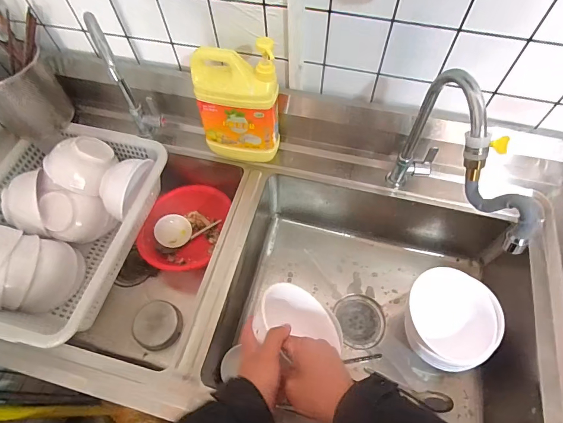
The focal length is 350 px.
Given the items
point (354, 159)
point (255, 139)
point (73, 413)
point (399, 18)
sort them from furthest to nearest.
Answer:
point (73, 413) > point (354, 159) > point (255, 139) > point (399, 18)

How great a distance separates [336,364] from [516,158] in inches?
23.26

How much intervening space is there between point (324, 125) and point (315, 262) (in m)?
0.321

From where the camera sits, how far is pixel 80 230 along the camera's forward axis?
75.7 cm

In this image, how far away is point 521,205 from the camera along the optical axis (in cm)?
39.4

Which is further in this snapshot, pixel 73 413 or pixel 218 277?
pixel 73 413

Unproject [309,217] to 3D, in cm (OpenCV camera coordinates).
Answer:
(6.9, 1.4, 87.4)

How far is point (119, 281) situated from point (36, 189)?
26.1 centimetres

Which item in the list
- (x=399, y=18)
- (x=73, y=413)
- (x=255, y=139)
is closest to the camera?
(x=399, y=18)

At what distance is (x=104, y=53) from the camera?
20.41 inches

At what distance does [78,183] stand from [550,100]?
0.909m

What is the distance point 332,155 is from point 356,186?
8.4 centimetres

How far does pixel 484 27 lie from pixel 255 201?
469 mm

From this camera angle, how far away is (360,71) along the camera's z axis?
65.5cm

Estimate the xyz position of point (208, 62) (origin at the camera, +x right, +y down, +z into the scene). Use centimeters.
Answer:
(-12.4, -25.2, 59.5)

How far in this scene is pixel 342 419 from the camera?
377 millimetres

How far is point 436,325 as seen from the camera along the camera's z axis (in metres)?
0.581

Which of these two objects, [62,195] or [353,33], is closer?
[353,33]

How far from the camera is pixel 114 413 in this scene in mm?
1151

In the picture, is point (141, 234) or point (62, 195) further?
point (141, 234)

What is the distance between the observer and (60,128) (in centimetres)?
80.5

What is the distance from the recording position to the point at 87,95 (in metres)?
0.867

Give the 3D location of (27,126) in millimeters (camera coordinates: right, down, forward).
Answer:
(-573, -191, 794)
